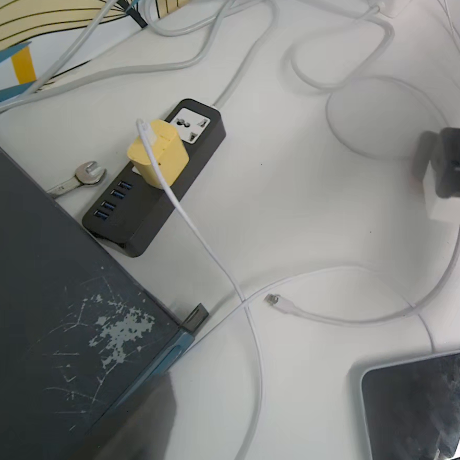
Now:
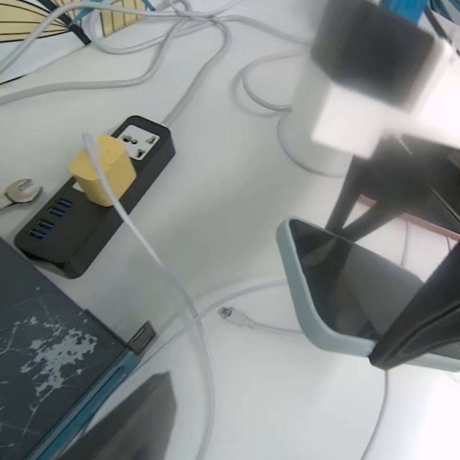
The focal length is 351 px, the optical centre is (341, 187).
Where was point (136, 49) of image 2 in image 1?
[189, 30]
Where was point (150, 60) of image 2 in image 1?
[202, 41]
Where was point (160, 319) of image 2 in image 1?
[211, 302]
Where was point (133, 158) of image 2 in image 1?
[186, 142]
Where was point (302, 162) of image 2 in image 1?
[350, 144]
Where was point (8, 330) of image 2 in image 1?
[77, 306]
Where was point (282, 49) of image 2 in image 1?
[331, 23]
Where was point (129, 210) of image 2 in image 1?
[180, 196]
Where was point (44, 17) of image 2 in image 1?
[104, 3]
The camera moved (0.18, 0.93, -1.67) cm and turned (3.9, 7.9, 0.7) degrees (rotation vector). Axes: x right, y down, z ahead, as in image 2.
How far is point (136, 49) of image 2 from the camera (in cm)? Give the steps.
Match in image 1: (189, 30)
Lens distortion: small, but non-square pixels can throw off triangulation
Depth by eye ≈ 46.8 cm
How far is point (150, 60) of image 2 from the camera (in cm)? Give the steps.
Match in image 1: (202, 41)
Lens distortion: small, but non-square pixels can throw off triangulation
Depth by eye ≈ 46.6 cm
